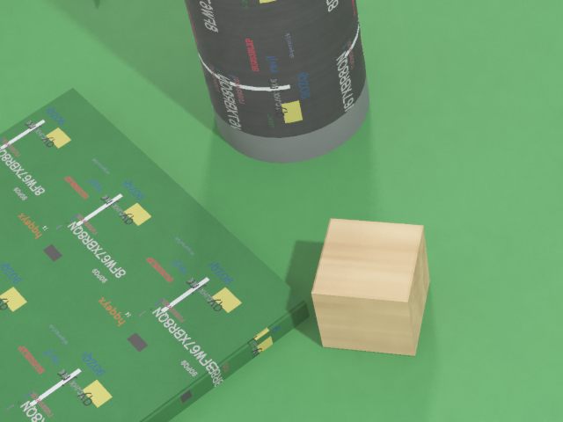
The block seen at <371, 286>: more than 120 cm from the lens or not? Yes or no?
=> No
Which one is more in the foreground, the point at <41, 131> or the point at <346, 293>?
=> The point at <346, 293>
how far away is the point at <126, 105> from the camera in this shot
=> 61.4 cm
